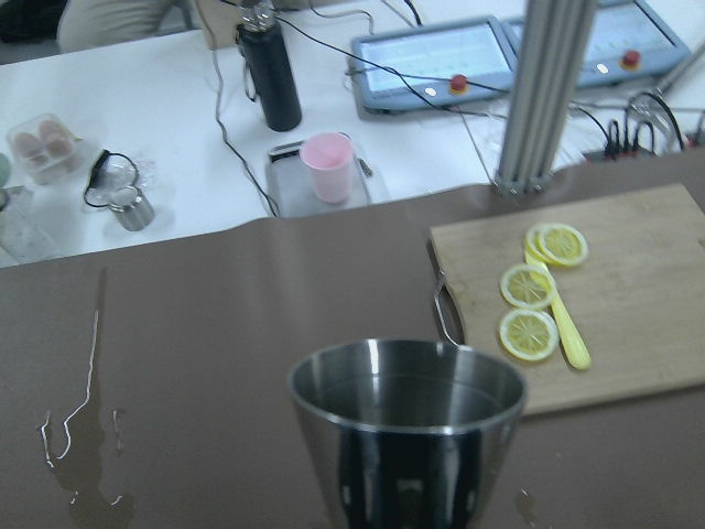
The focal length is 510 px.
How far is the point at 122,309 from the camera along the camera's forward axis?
631mm

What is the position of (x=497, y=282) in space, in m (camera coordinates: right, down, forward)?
(0.166, 0.017, 0.589)

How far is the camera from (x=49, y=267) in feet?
2.223

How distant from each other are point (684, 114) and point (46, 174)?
1.119 meters

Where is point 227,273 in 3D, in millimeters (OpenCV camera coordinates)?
(-159, 8, 647)

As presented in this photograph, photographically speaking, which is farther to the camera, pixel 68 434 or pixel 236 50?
pixel 236 50

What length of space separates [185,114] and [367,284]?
1.979ft

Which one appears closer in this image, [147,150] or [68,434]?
[68,434]

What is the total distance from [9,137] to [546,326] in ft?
3.094

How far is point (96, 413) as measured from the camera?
1.825 ft

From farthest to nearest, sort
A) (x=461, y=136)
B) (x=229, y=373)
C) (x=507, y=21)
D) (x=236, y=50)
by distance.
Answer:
(x=236, y=50) → (x=507, y=21) → (x=461, y=136) → (x=229, y=373)

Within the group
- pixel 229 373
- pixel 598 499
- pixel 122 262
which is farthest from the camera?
pixel 122 262

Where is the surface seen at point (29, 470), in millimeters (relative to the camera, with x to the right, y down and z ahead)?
(-335, 210, 527)

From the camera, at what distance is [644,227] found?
61.7 cm

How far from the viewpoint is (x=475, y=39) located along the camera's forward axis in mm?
1001

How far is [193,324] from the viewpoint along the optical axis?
610 millimetres

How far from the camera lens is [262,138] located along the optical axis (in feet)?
3.093

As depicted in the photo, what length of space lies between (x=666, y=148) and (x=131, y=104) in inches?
38.66

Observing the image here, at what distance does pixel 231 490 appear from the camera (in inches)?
19.71

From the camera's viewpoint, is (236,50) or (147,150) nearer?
(147,150)

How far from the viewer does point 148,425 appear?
1.786 ft

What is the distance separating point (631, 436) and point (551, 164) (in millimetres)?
330

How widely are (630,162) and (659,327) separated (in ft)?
0.858
